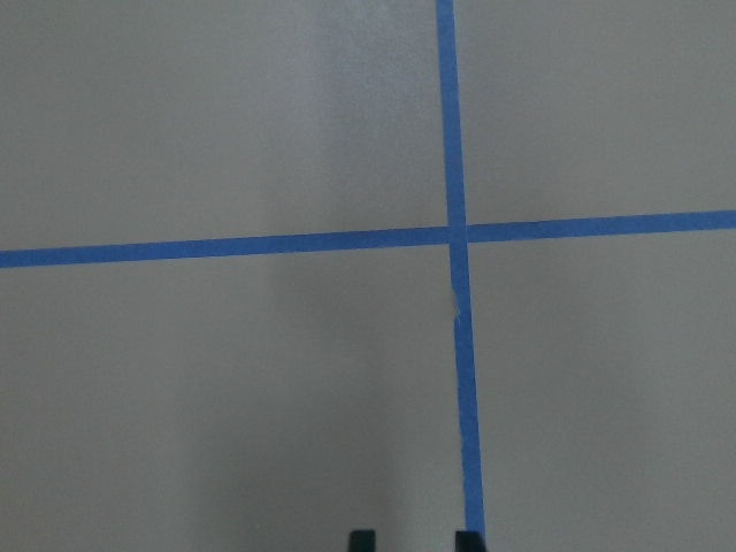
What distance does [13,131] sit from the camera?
316mm

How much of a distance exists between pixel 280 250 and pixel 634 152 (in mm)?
202

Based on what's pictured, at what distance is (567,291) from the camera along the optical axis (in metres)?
0.286

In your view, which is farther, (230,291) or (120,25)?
(120,25)

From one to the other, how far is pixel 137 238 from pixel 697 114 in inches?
12.61

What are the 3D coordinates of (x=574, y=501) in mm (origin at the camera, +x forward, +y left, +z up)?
(275, -106, -118)

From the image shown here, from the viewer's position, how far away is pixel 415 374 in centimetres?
28.6

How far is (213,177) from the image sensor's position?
0.305 metres

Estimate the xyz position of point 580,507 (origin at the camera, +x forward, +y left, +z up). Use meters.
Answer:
(0.274, -0.109, -0.121)

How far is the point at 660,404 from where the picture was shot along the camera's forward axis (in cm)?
27.7

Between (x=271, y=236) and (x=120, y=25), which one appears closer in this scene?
(x=271, y=236)

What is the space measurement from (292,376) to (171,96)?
17.8cm

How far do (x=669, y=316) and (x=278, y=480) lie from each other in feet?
0.740

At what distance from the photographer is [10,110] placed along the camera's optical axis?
317 millimetres

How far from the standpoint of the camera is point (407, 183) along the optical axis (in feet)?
0.976

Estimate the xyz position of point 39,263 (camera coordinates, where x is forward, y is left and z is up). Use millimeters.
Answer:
(306, 190, 6)

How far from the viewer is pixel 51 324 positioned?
30.2 centimetres

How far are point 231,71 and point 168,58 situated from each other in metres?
0.040

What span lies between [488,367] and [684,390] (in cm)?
10.2

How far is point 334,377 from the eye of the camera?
0.289 metres

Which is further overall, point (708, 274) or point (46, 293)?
point (46, 293)
